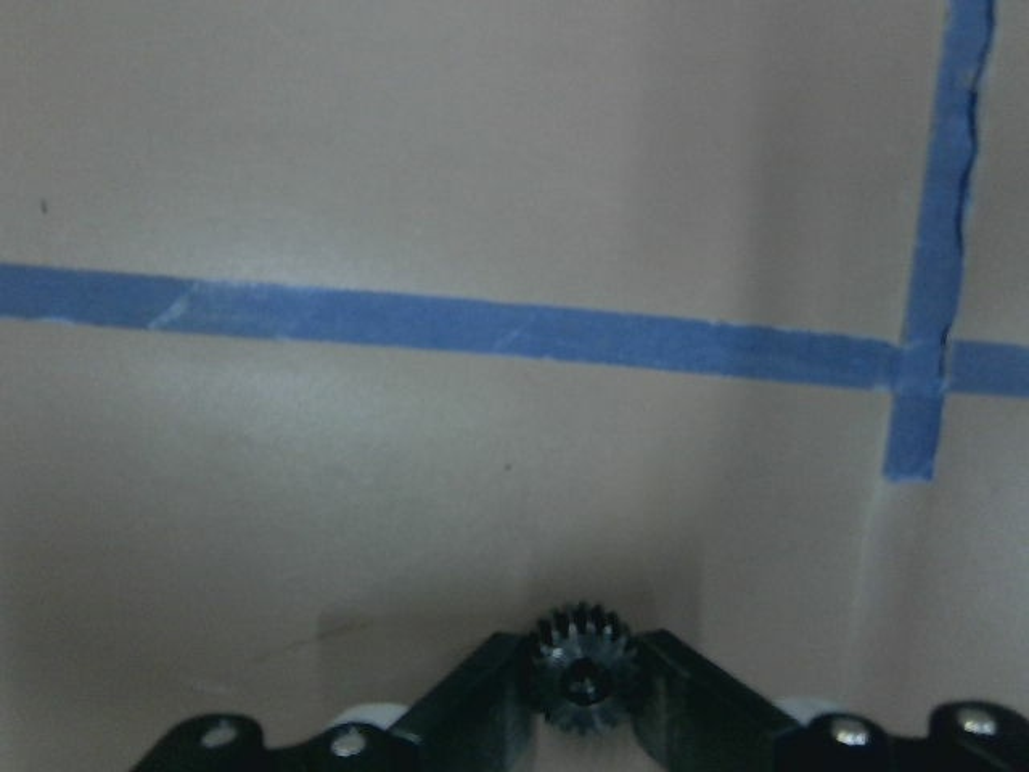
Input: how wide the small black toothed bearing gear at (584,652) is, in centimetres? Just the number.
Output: 1.8
